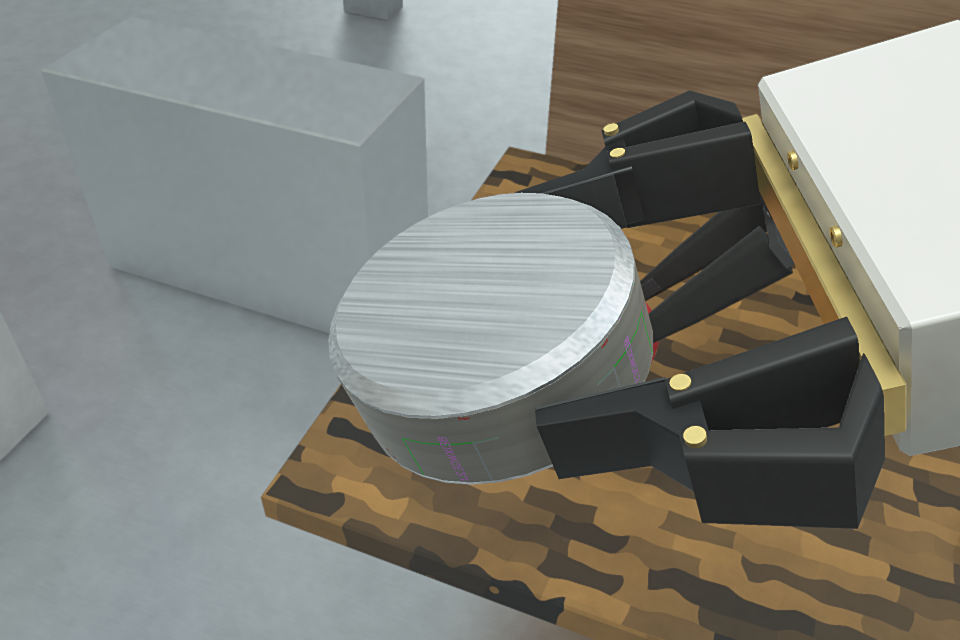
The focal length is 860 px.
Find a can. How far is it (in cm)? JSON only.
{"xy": [489, 332], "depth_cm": 21.0}
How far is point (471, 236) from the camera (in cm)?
24.2
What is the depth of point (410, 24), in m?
2.808
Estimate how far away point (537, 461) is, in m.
0.211
